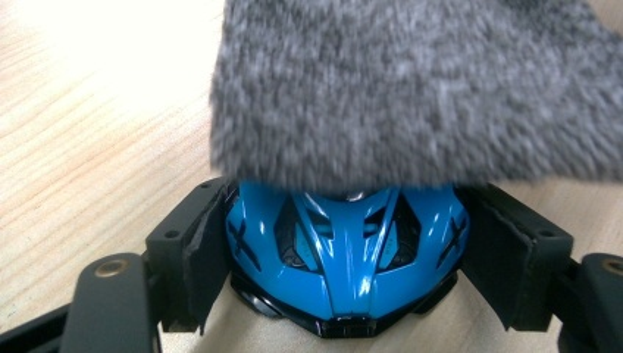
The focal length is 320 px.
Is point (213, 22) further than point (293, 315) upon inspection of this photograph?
Yes

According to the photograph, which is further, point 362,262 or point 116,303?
point 362,262

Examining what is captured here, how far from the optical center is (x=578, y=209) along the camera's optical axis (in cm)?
11.2

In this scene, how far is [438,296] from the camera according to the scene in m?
0.079

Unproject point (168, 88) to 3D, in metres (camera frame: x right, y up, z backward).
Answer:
(-0.063, 0.039, -0.140)

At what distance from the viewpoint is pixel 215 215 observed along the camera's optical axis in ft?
0.248

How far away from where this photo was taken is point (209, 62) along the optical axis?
0.148 meters

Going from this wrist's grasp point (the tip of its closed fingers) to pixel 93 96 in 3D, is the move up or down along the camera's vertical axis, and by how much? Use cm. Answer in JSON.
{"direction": "up", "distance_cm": 4.2}

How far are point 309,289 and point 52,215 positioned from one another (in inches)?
3.87

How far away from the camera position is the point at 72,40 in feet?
0.514

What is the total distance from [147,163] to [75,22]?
0.104 meters

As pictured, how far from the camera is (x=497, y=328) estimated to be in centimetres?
9.4

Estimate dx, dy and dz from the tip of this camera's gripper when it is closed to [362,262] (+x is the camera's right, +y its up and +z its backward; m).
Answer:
(0.002, -0.012, 0.040)

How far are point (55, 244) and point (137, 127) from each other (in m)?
0.051

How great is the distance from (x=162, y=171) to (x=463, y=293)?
0.367 feet

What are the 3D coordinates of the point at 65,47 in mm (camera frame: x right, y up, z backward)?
(-120, 63, -154)

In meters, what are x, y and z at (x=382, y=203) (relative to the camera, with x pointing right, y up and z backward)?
(0.017, -0.007, -0.078)

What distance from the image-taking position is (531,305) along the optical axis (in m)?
0.065

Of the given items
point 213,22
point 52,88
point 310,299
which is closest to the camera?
point 310,299

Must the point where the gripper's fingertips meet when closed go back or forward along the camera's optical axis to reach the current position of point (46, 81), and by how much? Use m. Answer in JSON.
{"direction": "forward", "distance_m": 0.029}

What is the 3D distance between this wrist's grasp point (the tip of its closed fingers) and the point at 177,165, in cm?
6.2

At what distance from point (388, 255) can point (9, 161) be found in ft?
0.472

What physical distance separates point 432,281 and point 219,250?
5.1 centimetres

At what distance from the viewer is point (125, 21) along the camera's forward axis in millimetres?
164

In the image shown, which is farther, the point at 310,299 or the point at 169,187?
the point at 169,187

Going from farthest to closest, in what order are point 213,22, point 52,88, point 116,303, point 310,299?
point 213,22 > point 52,88 > point 310,299 > point 116,303

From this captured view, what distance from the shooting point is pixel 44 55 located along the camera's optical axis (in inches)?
5.94
